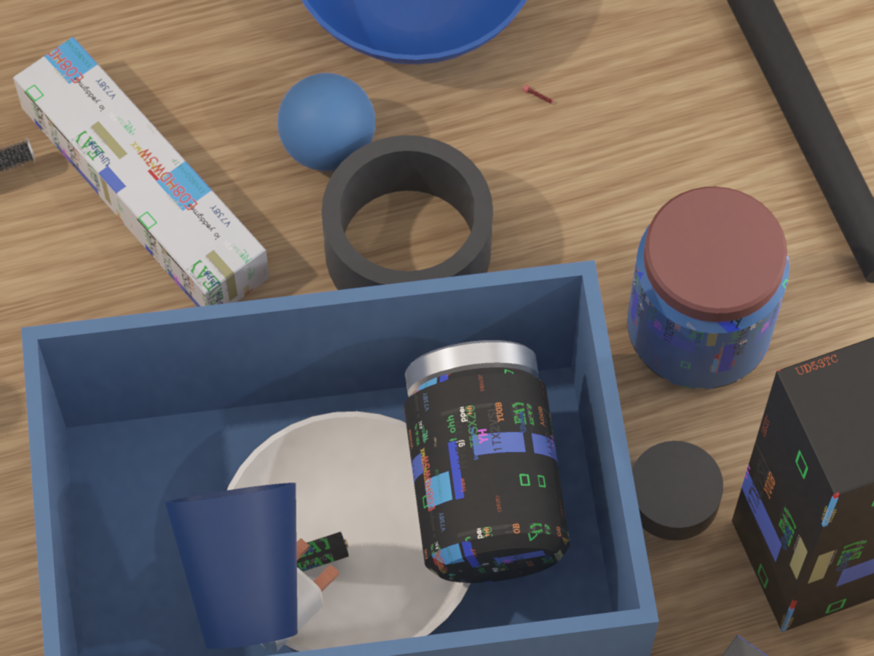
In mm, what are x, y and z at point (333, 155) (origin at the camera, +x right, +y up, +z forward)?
(-59, 98, 1468)

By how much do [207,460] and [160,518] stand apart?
42 mm

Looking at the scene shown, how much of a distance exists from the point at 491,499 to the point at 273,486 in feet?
0.374

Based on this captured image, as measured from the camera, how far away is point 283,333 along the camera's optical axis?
1.360m

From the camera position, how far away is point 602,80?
1533 mm

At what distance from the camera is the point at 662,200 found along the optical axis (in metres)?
1.498

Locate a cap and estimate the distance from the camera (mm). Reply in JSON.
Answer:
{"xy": [676, 490], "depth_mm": 1400}

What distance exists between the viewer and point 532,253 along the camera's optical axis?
4.868 feet

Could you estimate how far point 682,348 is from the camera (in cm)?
139.8

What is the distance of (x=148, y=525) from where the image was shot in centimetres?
140.9

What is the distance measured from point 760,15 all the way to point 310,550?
42.6cm

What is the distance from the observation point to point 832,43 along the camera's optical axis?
5.066ft

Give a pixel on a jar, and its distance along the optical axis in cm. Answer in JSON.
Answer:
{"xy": [707, 287], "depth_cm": 136.3}

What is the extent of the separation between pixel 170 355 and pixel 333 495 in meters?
0.124

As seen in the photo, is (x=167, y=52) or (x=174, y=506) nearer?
(x=174, y=506)

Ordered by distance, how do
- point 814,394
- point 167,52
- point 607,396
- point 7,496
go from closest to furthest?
point 814,394
point 607,396
point 7,496
point 167,52

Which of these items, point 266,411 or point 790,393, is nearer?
point 790,393

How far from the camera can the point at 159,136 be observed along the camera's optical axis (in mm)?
1473

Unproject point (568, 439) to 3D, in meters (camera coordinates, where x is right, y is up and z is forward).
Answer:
(0.073, -0.062, 1.431)
